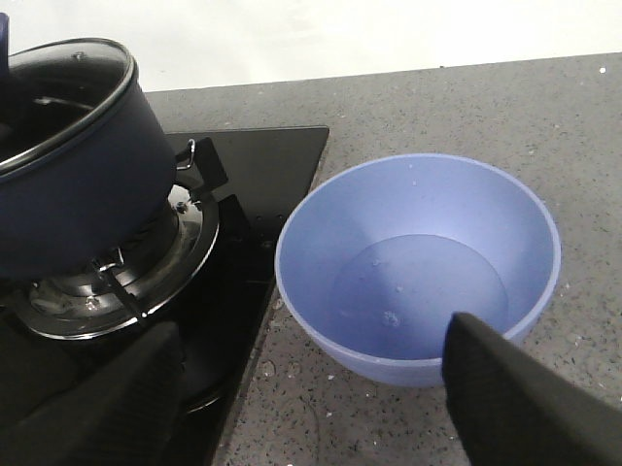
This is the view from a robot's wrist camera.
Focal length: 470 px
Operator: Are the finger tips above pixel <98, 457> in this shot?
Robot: yes
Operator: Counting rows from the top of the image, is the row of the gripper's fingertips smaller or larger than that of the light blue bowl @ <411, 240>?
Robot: larger
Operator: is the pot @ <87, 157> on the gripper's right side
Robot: no
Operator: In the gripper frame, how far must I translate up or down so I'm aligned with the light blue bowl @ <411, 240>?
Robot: down by 0.056m
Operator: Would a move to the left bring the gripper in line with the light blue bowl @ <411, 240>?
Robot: no
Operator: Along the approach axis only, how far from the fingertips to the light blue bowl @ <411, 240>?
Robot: about 0.204m
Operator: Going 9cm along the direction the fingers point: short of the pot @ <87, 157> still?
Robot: yes
